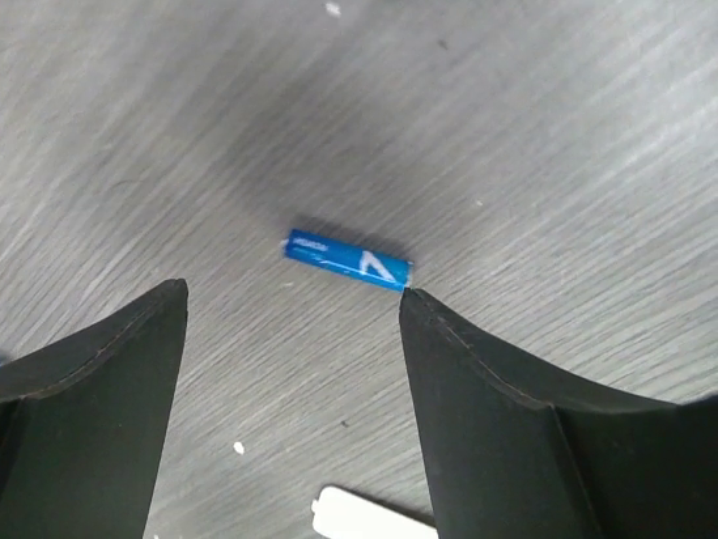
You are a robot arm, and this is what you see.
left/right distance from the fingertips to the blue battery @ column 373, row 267 Right by 2.6 cm
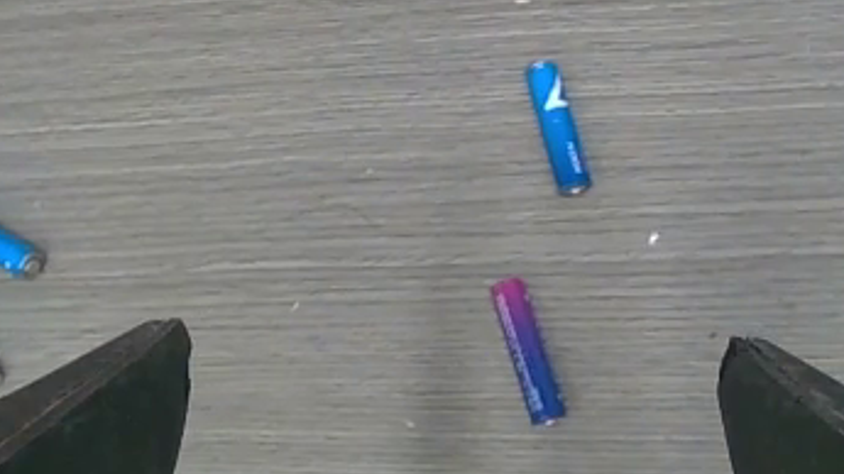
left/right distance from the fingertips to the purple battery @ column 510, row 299 Right by 1.4 cm
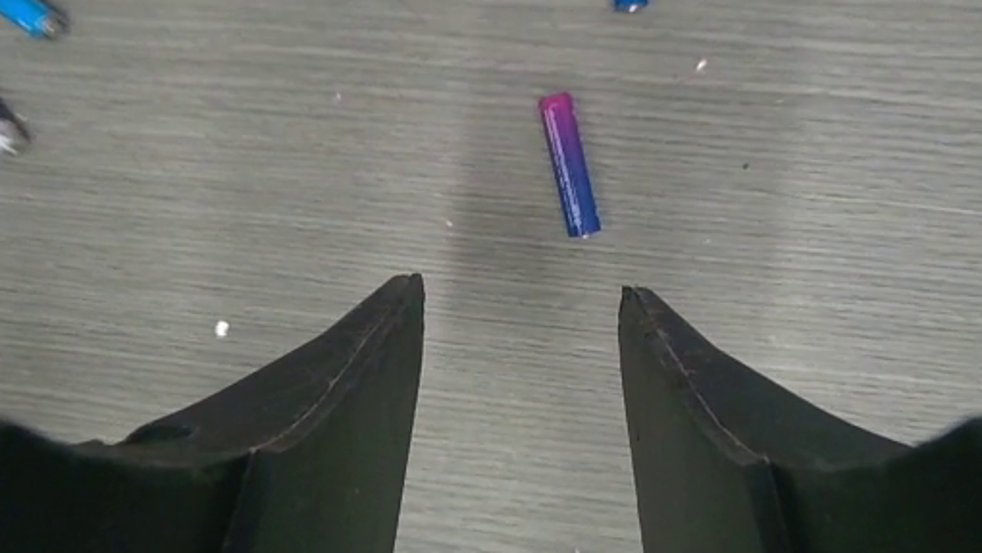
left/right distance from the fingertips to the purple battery Right by 1.0 cm
